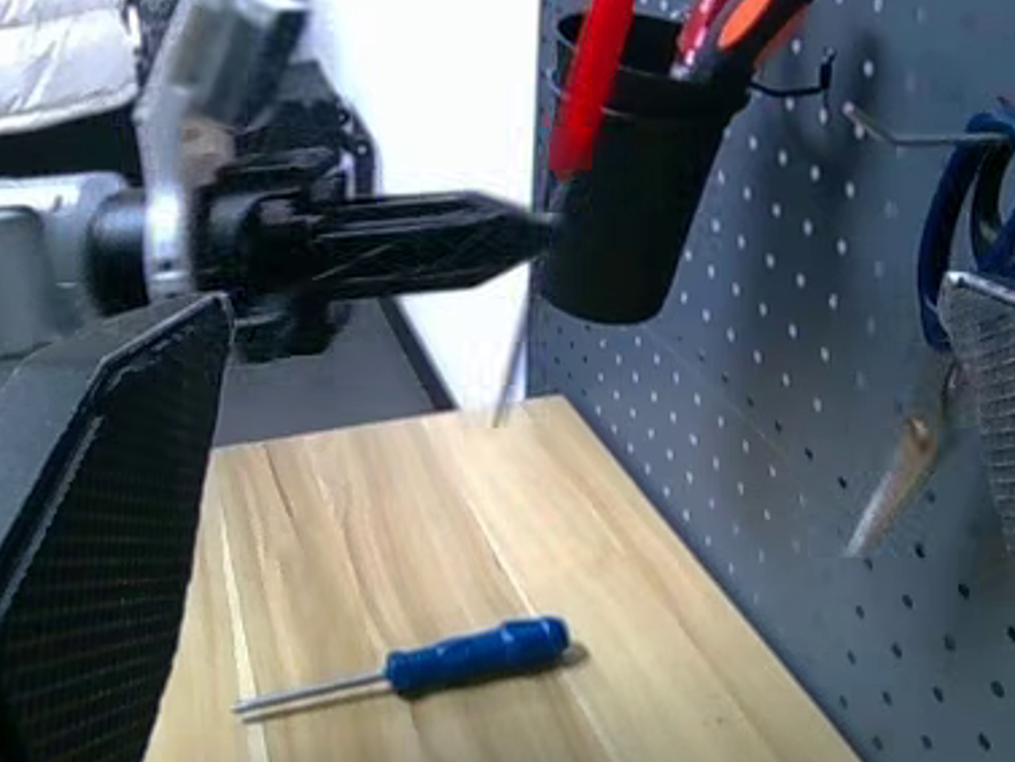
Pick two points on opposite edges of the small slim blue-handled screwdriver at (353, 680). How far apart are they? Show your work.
Physical size: about 15.4 cm
Opposite edges: (234, 706), (569, 636)
Size in pixels = sqrt((569 - 234)^2 + (706 - 636)^2) = 342 px
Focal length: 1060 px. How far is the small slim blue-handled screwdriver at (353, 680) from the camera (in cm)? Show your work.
Distance = focal length * physical size / size in pixels = 1060 * 15.4 / 342 = 47.7 cm
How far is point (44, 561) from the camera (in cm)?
6.4
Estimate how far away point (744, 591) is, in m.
0.523
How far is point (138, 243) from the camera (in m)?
0.316
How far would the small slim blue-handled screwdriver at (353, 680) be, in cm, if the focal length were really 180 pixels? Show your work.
Distance = focal length * physical size / size in pixels = 180 * 15.4 / 342 = 8.1 cm
